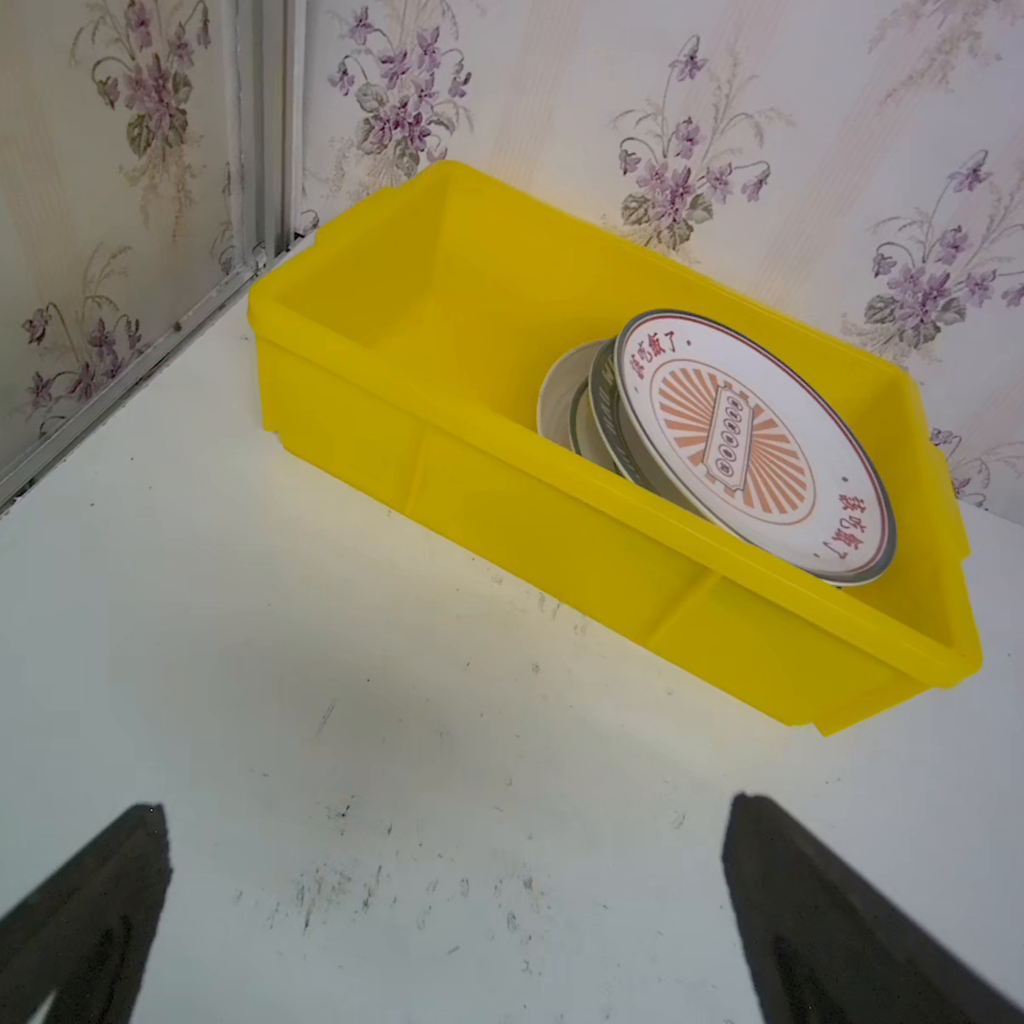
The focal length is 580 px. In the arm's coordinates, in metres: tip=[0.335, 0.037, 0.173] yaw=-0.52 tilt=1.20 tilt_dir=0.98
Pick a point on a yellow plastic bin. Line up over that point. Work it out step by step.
Yellow plastic bin: pixel (415, 325)
Where the gripper would land: (359, 960)
Gap right in the picture: about 0.004 m
Gap up in the picture: about 0.376 m
Picture right, in the arm's axes = (cos(yaw), sin(yaw)) = (cos(-0.52), sin(-0.52)) = (0.868, -0.497)
Picture up, in the arm's axes = (-sin(yaw), cos(yaw)) = (0.497, 0.868)
Move = gap right * picture right + gap up * picture up = 0.004 * (0.868, -0.497) + 0.376 * (0.497, 0.868) = (0.190, 0.324) m
Target = tip + move = (0.335, 0.037) + (0.190, 0.324) = (0.525, 0.361) m
Distance to move = sqrt(0.190^2 + 0.324^2) = 0.376 m
Lined up before the move (within 0.02 m)? 0.376 >= 0.02, so no
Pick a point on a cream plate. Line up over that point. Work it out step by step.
Cream plate: pixel (756, 450)
Where the gripper would land: (359, 960)
Gap right in the picture: about 0.197 m
Gap up in the picture: about 0.214 m
Picture right, in the arm's axes = (cos(yaw), sin(yaw)) = (cos(-0.52), sin(-0.52)) = (0.868, -0.497)
Picture up, in the arm's axes = (-sin(yaw), cos(yaw)) = (0.497, 0.868)
Move = gap right * picture right + gap up * picture up = 0.197 * (0.868, -0.497) + 0.214 * (0.497, 0.868) = (0.277, 0.088) m
Target = tip + move = (0.335, 0.037) + (0.277, 0.088) = (0.612, 0.125) m
Distance to move = sqrt(0.277^2 + 0.088^2) = 0.291 m
Lined up before the move (within 0.02 m)? 0.291 >= 0.02, so no
